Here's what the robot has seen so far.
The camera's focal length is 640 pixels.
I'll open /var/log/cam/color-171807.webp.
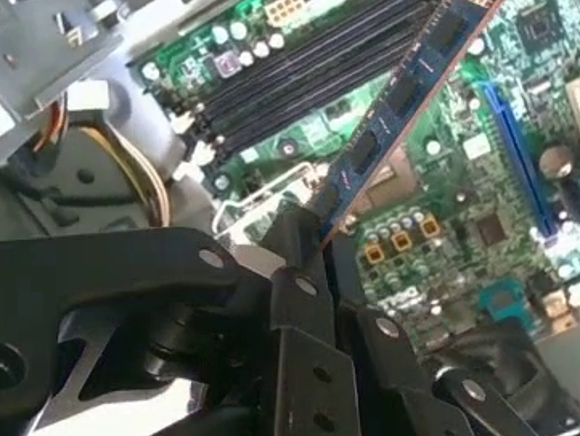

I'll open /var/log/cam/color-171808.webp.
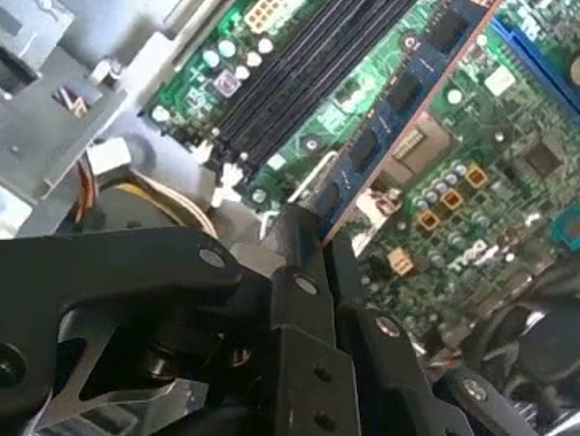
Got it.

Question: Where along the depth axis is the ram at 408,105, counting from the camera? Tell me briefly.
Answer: The depth of the ram at 408,105 is 14.7 cm.

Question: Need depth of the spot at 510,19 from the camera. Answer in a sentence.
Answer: The estimated depth of the spot at 510,19 from the camera is 33.7 cm.

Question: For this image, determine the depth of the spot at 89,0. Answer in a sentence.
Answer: From the lens, the spot at 89,0 is about 34.2 cm away.

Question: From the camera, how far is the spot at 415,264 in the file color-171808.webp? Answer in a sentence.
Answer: The scene depth at the spot at 415,264 in the file color-171808.webp is 39.4 cm.

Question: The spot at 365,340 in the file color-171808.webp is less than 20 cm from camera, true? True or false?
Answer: true

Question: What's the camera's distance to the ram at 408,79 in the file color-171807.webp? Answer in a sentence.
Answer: The scene depth at the ram at 408,79 in the file color-171807.webp is 14.7 cm.

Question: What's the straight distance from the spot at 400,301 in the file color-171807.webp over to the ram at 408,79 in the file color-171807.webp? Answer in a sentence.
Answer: The actual distance between the spot at 400,301 in the file color-171807.webp and the ram at 408,79 in the file color-171807.webp is close to 27.8 cm.

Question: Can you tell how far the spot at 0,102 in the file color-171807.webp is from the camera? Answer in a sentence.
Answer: The distance from the camera to the spot at 0,102 in the file color-171807.webp comes out to 20.6 cm.

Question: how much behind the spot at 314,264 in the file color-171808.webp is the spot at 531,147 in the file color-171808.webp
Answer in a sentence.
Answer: Along the optical axis, the spot at 531,147 in the file color-171808.webp is offset behind the spot at 314,264 in the file color-171808.webp by 23.2 cm.

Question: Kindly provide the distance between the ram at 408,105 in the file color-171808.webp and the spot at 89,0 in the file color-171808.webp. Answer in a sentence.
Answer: In the real scene, the ram at 408,105 in the file color-171808.webp and the spot at 89,0 in the file color-171808.webp are separated by 25.2 cm, point to point.

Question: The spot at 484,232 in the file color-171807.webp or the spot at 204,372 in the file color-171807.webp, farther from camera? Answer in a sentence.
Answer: Measured from the camera, the farther of the spot at 484,232 in the file color-171807.webp and the spot at 204,372 in the file color-171807.webp is the spot at 484,232 in the file color-171807.webp.

